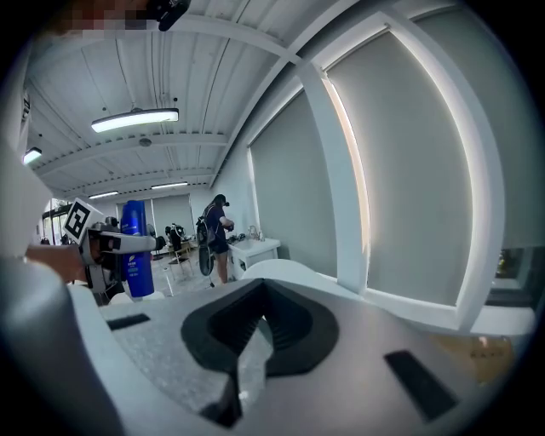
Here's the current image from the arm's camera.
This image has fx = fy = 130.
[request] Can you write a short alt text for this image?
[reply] Fisheye view from a gripper camera of a bright room with a person standing near a white table.
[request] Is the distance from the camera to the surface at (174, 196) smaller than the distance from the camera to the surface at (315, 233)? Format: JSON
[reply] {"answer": false}
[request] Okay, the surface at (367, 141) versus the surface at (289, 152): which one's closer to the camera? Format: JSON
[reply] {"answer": "surface at (367, 141)"}
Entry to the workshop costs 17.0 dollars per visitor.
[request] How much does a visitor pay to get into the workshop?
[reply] 17.0 dollars
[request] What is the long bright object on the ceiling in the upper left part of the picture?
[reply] A ceiling light
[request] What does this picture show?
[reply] A wide-angle view of a white room with a beamed ceiling, large covered windows on the right, a person in dark clothes by a table, and pale gripper hardware in the foreground.
